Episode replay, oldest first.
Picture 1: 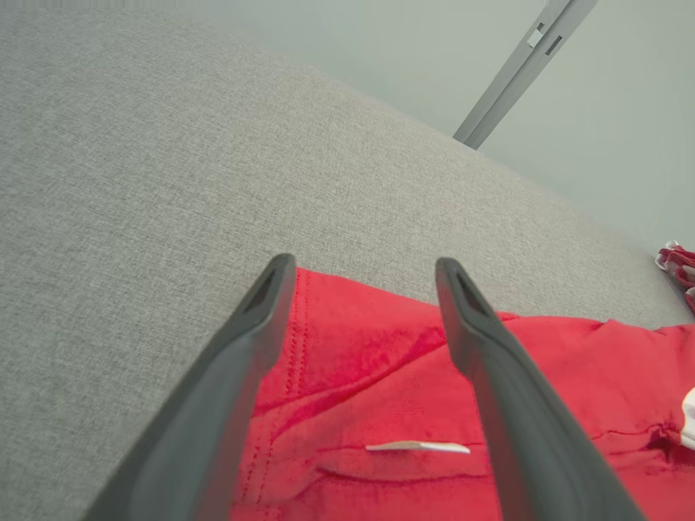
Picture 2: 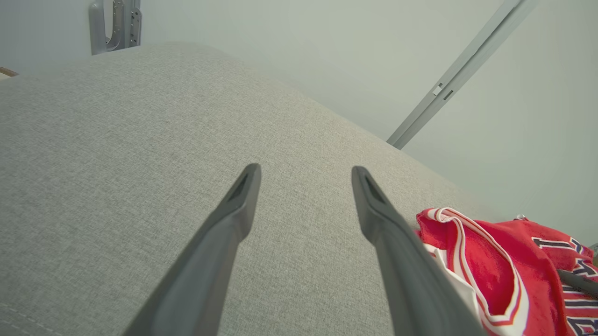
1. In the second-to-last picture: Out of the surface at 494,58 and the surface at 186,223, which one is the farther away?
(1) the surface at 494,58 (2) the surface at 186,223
1
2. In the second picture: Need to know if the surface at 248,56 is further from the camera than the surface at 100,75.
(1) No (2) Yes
2
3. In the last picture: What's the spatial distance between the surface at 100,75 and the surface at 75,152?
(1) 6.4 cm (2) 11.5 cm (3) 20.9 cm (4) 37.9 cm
2
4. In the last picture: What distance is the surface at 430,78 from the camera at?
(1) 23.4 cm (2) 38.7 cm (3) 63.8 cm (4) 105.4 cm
3
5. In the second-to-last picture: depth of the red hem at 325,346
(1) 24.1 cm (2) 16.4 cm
2
